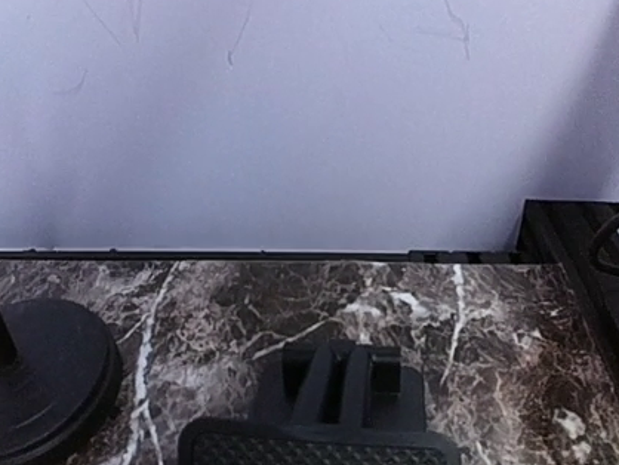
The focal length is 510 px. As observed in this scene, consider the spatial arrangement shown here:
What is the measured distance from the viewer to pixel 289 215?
0.37m

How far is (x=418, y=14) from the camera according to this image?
11.48 inches

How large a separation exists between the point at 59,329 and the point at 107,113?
0.17m

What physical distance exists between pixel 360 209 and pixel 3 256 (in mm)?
268

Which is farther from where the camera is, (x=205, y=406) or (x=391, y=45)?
(x=391, y=45)

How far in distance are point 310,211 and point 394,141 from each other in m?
0.08

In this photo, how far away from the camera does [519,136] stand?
0.33 meters

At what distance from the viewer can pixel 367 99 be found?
0.32 meters

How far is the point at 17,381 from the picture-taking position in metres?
0.20

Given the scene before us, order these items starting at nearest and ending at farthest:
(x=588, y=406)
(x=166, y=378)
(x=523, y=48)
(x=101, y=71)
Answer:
1. (x=588, y=406)
2. (x=166, y=378)
3. (x=523, y=48)
4. (x=101, y=71)

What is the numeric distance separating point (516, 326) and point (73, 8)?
340 millimetres

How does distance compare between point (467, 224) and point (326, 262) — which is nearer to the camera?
point (326, 262)

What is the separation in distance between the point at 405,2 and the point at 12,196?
341 mm

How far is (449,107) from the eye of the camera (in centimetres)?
32.1

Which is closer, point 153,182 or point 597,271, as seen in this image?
point 597,271

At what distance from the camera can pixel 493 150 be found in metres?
0.33

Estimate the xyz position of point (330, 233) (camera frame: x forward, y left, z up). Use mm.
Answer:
(377, -16, -1)

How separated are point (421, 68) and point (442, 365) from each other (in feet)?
0.61

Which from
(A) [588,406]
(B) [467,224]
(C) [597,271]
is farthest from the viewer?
(B) [467,224]

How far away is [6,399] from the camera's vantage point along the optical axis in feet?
0.62

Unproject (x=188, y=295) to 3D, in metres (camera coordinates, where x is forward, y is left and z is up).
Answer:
(0.278, 0.068, -0.035)

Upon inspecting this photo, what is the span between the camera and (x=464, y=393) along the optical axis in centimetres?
20.9

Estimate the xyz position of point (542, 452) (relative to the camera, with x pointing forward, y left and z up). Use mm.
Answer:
(178, -95, -88)
